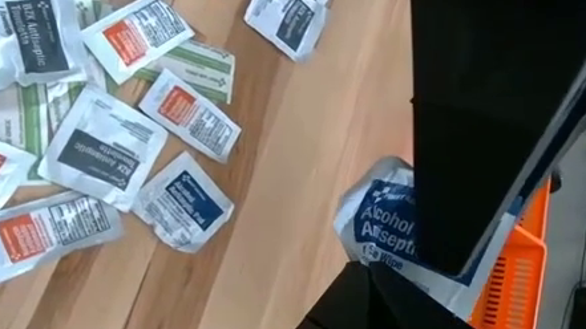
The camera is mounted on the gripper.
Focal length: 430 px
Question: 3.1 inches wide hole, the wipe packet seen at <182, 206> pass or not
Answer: yes

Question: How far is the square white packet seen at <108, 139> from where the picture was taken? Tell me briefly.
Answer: About 9.5 inches from the camera.

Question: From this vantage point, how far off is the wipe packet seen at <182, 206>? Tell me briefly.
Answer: Around 10.6 inches.

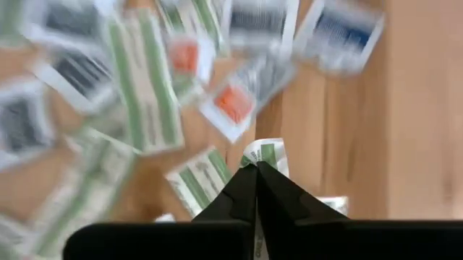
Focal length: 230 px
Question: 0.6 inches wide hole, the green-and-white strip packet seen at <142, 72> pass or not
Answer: no

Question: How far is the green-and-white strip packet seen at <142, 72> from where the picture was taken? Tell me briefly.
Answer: About 6.0 inches from the camera.

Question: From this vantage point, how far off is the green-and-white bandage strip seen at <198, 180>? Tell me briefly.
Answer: Around 5.8 inches.

